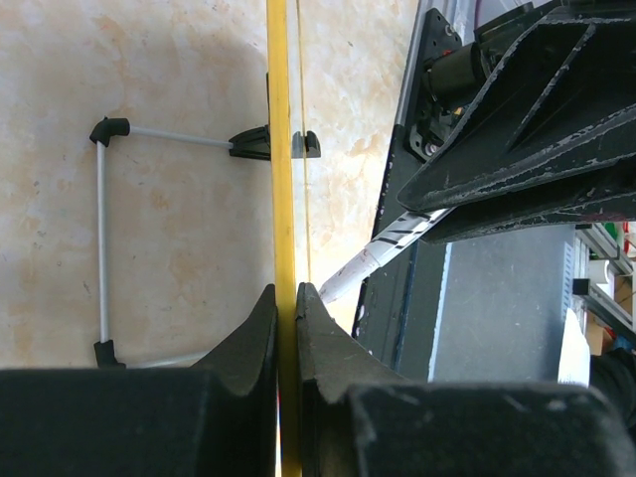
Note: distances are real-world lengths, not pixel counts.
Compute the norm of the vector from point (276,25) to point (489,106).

approximately 8.9 centimetres

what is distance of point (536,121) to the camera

approximately 14.3 centimetres

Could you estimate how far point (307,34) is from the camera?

approximately 39.1 centimetres

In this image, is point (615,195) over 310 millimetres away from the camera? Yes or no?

no

